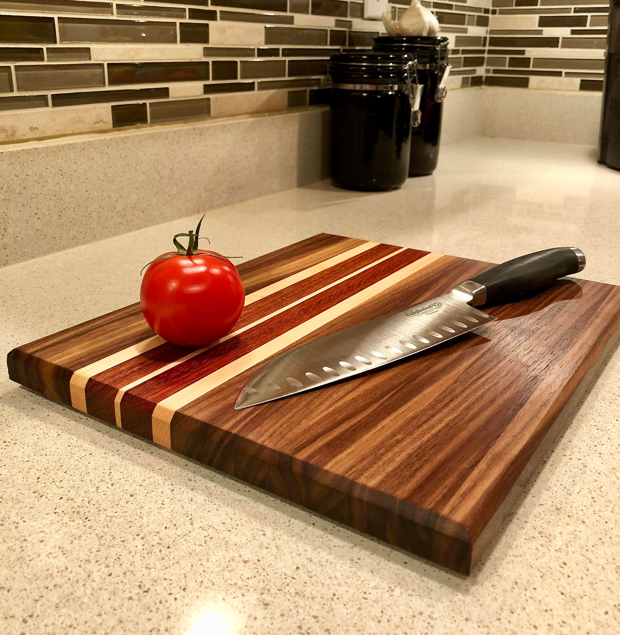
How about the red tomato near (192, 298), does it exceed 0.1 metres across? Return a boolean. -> false
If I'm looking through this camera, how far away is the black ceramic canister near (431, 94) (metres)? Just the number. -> 1.457
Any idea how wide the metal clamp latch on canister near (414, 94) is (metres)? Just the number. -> 0.016
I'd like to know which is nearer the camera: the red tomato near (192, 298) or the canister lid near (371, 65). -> red tomato
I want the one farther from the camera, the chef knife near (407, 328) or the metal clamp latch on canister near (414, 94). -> metal clamp latch on canister
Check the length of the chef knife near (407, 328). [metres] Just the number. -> 0.283
